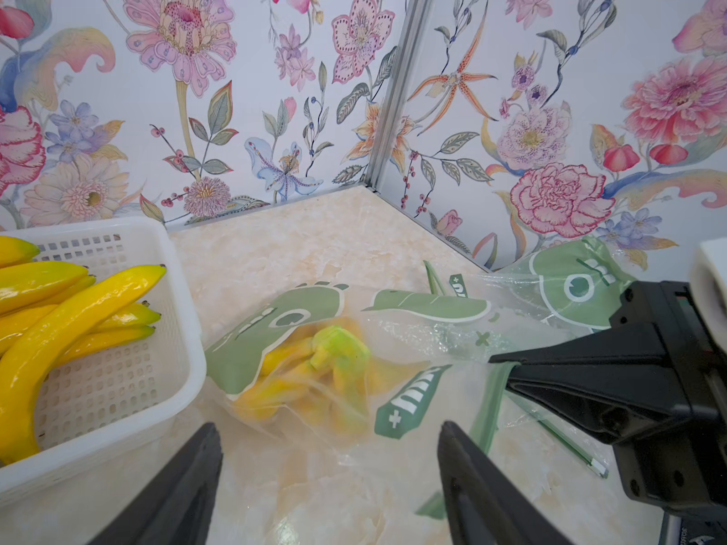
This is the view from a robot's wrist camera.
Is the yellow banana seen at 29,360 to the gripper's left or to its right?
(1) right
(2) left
2
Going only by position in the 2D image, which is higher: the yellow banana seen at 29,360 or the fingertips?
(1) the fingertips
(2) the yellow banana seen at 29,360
2
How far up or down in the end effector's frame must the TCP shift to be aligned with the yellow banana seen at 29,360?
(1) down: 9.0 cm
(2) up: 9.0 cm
1
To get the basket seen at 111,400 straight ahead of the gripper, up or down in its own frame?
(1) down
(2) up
1
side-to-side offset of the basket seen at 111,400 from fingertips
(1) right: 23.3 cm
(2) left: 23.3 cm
2
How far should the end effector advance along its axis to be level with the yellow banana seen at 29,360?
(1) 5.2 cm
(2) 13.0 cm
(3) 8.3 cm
2
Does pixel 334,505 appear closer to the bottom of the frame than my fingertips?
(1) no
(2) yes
2
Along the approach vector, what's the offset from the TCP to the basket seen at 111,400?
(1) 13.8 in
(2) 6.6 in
2
